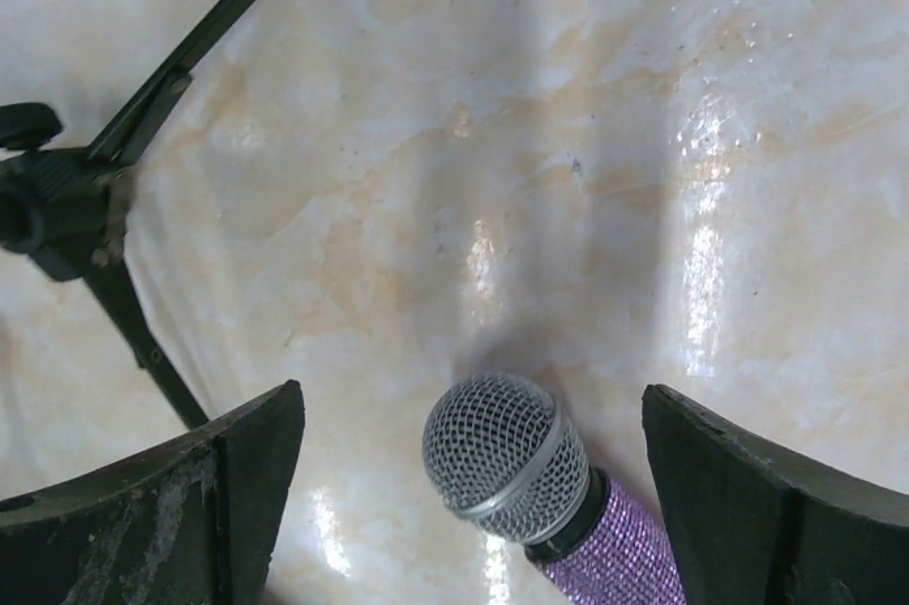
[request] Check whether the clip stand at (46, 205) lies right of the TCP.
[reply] nope
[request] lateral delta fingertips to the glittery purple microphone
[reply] 1.2 centimeters to the right
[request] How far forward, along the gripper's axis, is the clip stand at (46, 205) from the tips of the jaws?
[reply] 5.1 centimeters
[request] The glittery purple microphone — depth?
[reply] 16.7 centimeters
